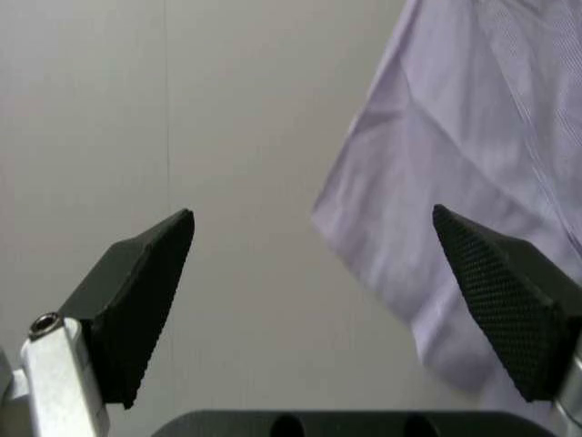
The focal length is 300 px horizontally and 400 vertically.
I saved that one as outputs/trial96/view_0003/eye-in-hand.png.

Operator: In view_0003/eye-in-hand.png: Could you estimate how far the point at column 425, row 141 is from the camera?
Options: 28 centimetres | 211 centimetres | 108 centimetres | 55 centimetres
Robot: 55 centimetres
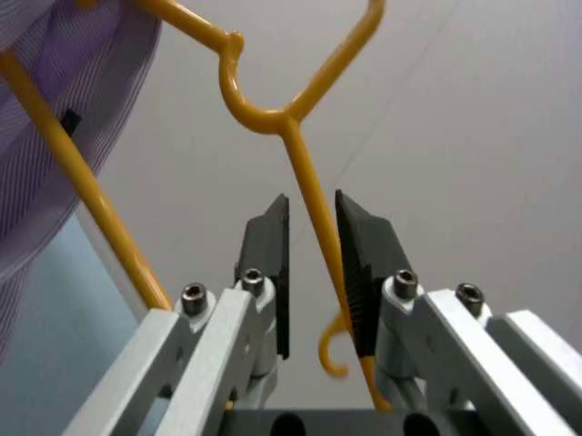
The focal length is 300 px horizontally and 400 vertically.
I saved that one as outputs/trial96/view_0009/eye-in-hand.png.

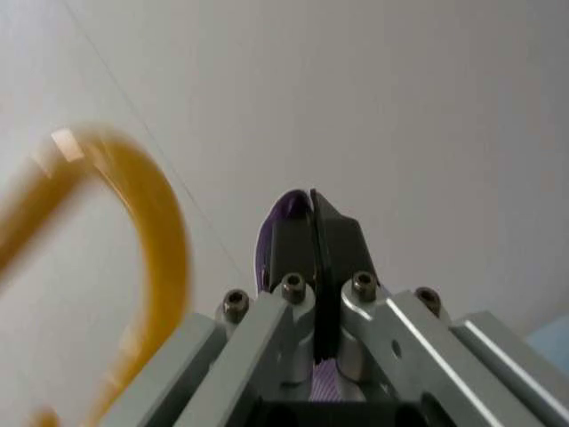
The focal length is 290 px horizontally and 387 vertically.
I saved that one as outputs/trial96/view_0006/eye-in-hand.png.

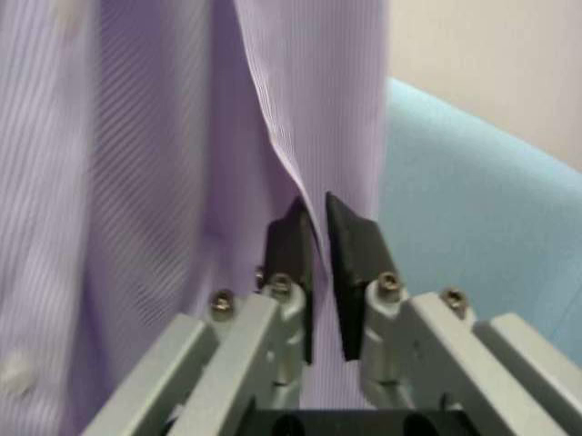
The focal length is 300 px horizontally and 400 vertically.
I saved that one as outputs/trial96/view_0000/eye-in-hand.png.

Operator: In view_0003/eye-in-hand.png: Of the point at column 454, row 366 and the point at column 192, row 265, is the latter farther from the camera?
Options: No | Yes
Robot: Yes
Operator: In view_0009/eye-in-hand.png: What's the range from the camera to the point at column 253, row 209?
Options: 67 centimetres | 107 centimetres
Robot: 67 centimetres
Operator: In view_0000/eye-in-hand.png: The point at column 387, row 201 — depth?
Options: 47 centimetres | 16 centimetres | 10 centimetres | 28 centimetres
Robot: 47 centimetres
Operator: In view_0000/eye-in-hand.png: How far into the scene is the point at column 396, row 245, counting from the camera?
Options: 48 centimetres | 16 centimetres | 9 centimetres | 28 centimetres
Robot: 48 centimetres
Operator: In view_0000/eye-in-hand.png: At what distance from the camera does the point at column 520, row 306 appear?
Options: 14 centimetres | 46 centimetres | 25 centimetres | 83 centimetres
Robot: 46 centimetres
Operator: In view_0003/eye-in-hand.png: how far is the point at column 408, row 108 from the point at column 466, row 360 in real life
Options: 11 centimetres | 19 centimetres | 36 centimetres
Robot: 36 centimetres
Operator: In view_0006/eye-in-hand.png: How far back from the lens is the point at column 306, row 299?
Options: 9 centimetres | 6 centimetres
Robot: 9 centimetres
